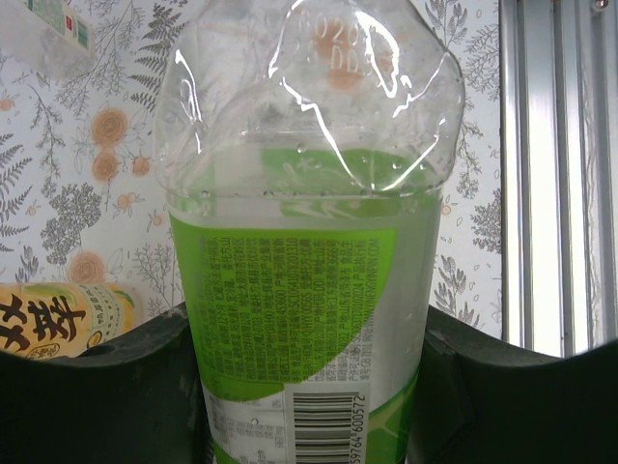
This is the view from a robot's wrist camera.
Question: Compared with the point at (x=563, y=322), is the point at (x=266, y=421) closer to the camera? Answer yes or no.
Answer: Yes

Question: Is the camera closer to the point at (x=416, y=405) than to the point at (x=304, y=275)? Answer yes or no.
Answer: No

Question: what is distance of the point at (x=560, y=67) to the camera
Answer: Approximately 319 millimetres.

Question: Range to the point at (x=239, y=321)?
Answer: Around 69 millimetres.

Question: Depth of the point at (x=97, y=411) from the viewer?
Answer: It's about 53 millimetres away.

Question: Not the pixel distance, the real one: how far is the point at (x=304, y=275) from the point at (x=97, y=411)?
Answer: Just about 36 millimetres.

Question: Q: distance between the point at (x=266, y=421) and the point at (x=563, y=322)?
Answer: About 306 millimetres, straight-line.

